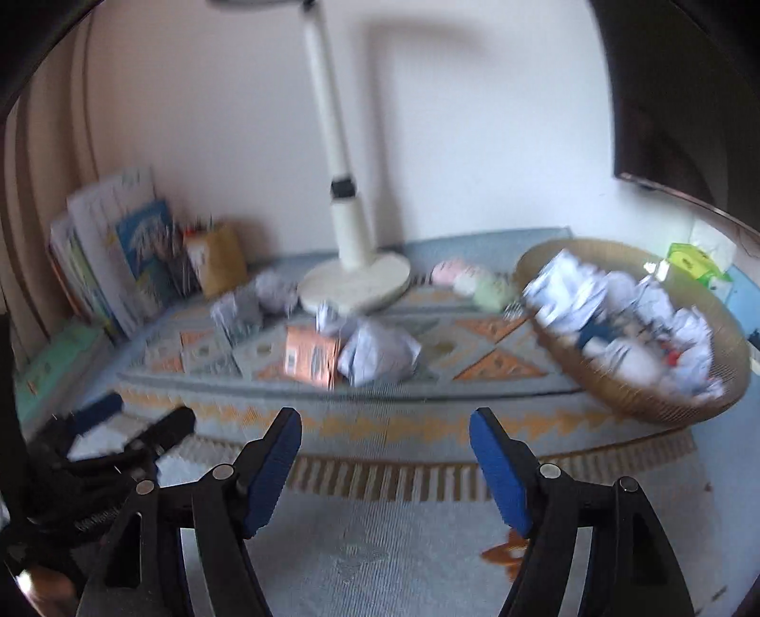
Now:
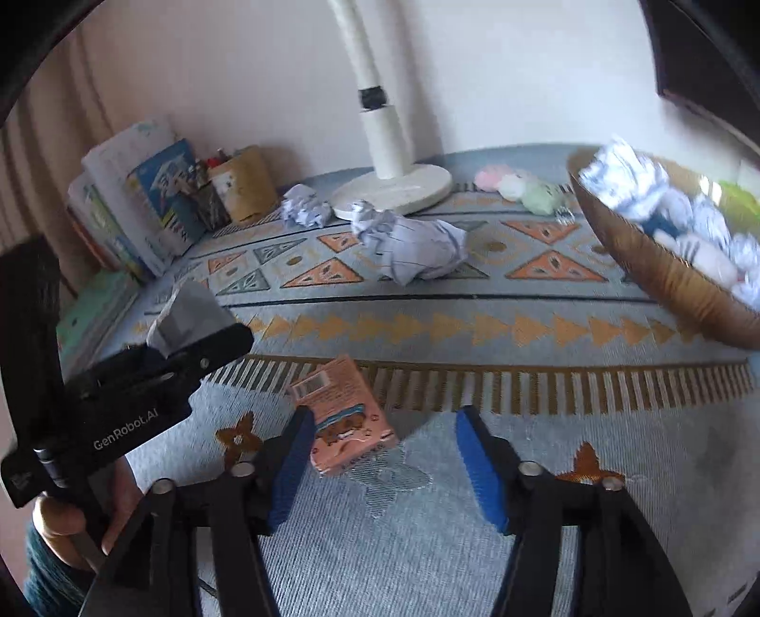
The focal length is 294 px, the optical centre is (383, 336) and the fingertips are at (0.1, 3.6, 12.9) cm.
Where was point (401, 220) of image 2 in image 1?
[361, 324]
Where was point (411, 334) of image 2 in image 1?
[368, 434]
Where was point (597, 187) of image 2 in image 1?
[539, 301]
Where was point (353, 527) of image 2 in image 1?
[328, 591]
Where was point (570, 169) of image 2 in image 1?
[519, 274]
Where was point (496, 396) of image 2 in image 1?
[441, 487]
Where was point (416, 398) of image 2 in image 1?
[374, 489]
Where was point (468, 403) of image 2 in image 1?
[417, 494]
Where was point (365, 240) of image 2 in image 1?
[328, 340]
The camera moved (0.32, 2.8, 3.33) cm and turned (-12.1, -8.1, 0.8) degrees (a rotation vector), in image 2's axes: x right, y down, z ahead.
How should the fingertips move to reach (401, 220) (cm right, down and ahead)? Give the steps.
In image 1: (361, 324)
Lens distortion: too large to triangulate
Estimated depth: about 20.6 cm
Right of the camera: about 1.3 cm
Down from the camera: about -8.7 cm
From the fingertips = (right, down, depth) - fingertips = (1.3, -8.7, 20.6) - (0.1, 3.6, 12.9) = (1.2, -12.3, 7.7) cm
If I closed now, would that point be between the fingertips? no
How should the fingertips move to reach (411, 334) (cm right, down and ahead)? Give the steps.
In image 1: (368, 434)
Lens distortion: too large to triangulate
Estimated depth: about 18.6 cm
Right of the camera = (x - centre x) * depth / focal length = (411 - 383) * 18.6 / 294 = 1.8 cm
Down from the camera = (y - centre y) * depth / focal length = (334 - 336) * 18.6 / 294 = -0.1 cm
From the fingertips = (right, down, depth) - fingertips = (1.8, -0.1, 18.6) - (0.1, 3.6, 12.9) = (1.7, -3.7, 5.7) cm
If I closed now, would that point be between the fingertips? no
